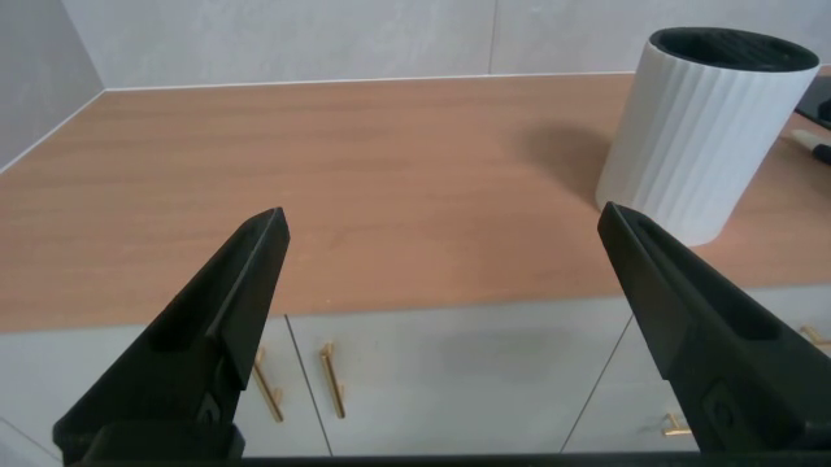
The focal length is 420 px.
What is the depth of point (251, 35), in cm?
79.9
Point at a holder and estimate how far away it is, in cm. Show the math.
Position in the image: (709, 130)
Edge pixels: (630, 94), (765, 154)
Apparent size = √((765 - 630)² + (154 - 94)²) = 148 px
Actual size ≈ 14.1 cm
Distance from the camera = focal length × actual size / apparent size = 420 × 14.1 / 148 = 40.0 cm
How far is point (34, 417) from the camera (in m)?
0.523
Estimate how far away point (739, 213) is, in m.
0.536
